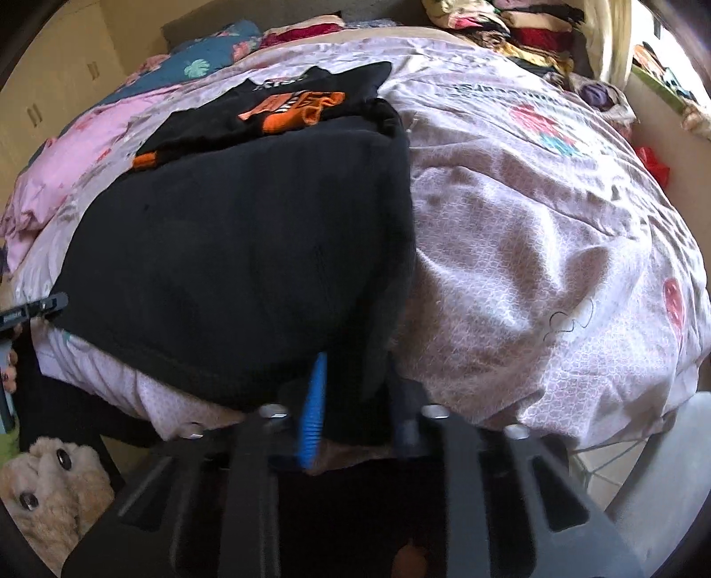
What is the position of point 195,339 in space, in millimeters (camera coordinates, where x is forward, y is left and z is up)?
(132, 88, -26)

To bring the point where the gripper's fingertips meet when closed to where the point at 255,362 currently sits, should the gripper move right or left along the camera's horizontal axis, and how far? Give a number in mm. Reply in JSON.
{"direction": "left", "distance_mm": 49}

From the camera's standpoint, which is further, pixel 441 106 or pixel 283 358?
pixel 441 106

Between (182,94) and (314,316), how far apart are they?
2.724 feet

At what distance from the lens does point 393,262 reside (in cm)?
12.8

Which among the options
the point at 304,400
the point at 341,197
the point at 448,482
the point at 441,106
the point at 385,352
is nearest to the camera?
the point at 448,482

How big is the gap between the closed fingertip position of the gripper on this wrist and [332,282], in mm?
43

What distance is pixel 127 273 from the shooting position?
0.16m

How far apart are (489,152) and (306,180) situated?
0.408 feet

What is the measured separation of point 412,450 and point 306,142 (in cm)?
21.0

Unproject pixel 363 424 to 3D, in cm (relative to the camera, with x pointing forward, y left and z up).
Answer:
(10.1, -0.4, -5.4)

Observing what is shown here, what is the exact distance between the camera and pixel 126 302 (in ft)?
0.49

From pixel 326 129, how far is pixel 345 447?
22.9 centimetres

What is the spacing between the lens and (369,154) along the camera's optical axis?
16.4 centimetres

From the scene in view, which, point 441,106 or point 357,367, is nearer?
point 357,367

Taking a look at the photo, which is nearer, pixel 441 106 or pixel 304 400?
pixel 304 400

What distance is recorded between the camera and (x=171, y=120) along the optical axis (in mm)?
312

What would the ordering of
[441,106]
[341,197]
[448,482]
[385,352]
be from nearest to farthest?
1. [448,482]
2. [385,352]
3. [341,197]
4. [441,106]

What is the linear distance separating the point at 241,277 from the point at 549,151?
11.00 inches

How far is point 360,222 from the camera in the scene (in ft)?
0.47

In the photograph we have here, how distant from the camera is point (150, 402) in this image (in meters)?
0.13

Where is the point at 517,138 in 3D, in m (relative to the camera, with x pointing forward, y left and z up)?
(0.194, -0.157, 0.146)

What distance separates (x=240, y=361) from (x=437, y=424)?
3.86 inches

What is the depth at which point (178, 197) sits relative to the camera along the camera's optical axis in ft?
0.62

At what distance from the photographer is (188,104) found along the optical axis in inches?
17.24

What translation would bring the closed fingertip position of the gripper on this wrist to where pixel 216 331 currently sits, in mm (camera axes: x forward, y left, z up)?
(2, 74, 15)

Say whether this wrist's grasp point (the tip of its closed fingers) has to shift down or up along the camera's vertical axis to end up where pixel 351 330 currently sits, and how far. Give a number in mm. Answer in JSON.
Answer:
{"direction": "up", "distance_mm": 19}
